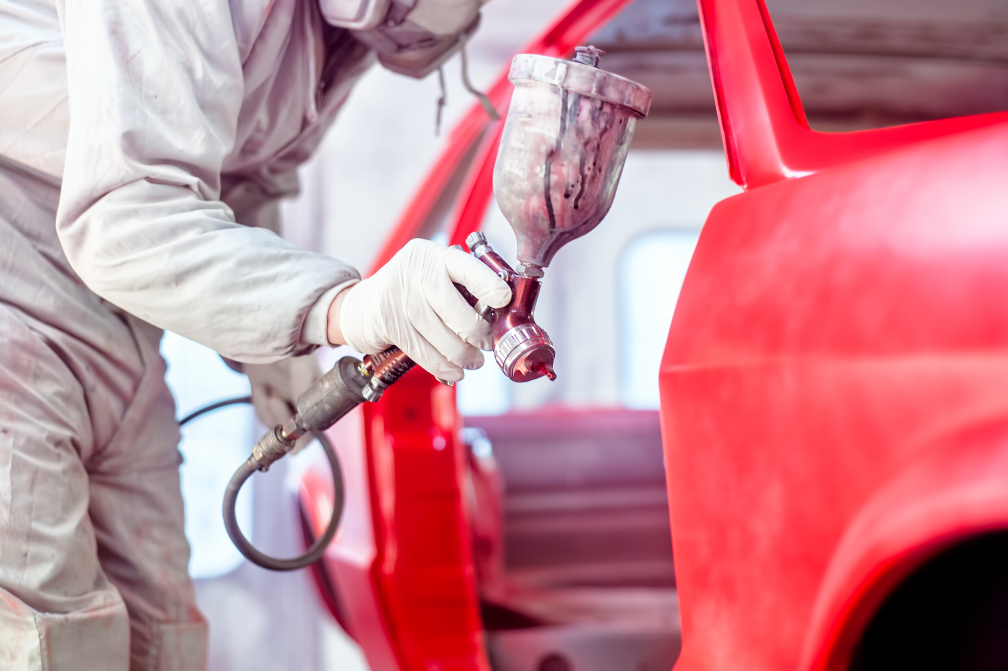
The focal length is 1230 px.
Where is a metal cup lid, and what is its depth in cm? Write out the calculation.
Pixel: (582, 80)
Edge pixels: (511, 62), (650, 100)
Size in the image = sqrt((650 - 511)^2 + (100 - 62)^2) = 144 px
True size: about 9.7 cm
Depth = focal length * true size / size in the image = 1230 * 9.7 / 144 = 82.9 cm
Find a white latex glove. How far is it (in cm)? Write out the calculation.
Pixel: (425, 309)
Edge pixels: (340, 311), (509, 301)
Size in the image = sqrt((509 - 340)^2 + (311 - 301)^2) = 169 px
True size: about 12.3 cm
Depth = focal length * true size / size in the image = 1230 * 12.3 / 169 = 89.5 cm
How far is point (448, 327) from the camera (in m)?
0.897
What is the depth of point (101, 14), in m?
0.917
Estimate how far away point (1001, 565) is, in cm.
74.1
